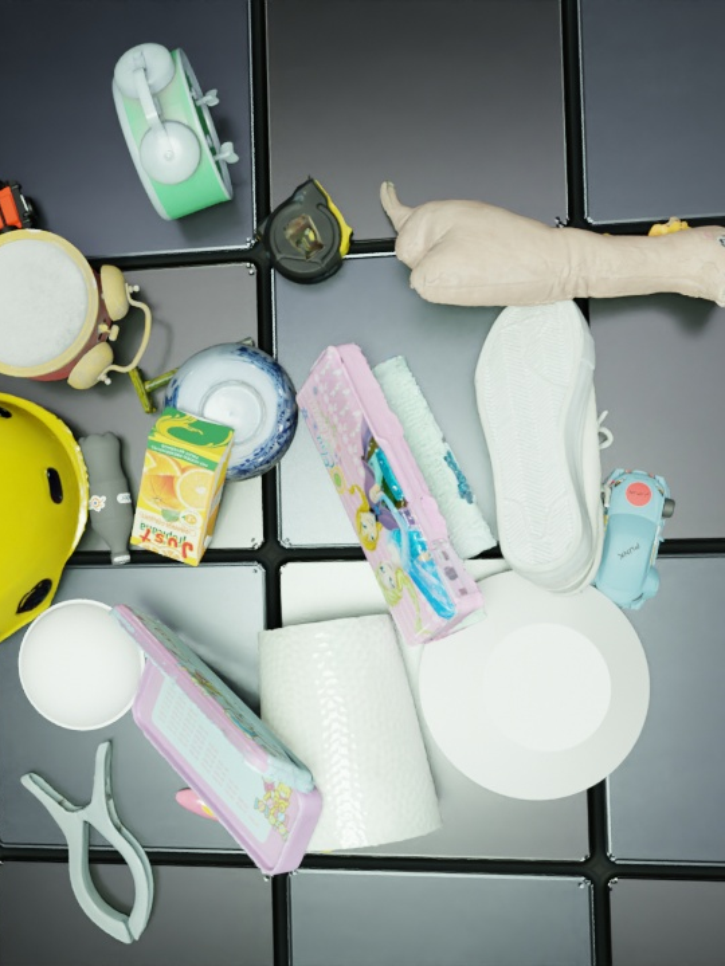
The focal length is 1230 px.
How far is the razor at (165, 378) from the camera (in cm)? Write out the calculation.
Opposite edges: (132, 382), (256, 344)
Actual size across the view ~ 10.7 cm
Apparent size = sqrt((256 - 132)**2 + (382 - 344)**2) = 130 px
Distance = focal length * actual size / apparent size = 1230 * 10.7 / 130 = 101.2 cm
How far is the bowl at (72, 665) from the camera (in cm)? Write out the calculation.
Opposite edges: (79, 599), (79, 731)
Actual size across the view ~ 11.0 cm
Apparent size = 731 - 599 = 132 px
Distance = focal length * actual size / apparent size = 1230 * 11.0 / 132 = 102.5 cm
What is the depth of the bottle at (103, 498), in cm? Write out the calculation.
Opposite edges: (101, 433), (118, 564)
Actual size across the view ~ 11.0 cm
Apparent size = sqrt((118 - 101)**2 + (564 - 433)**2) = 132 px
Distance = focal length * actual size / apparent size = 1230 * 11.0 / 132 = 102.5 cm
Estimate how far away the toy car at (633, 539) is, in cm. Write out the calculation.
Opposite edges: (644, 471), (625, 609)
Actual size across the view ~ 10.8 cm
Apparent size = sqrt((644 - 625)**2 + (609 - 471)**2) = 139 px
Distance = focal length * actual size / apparent size = 1230 * 10.8 / 139 = 95.6 cm
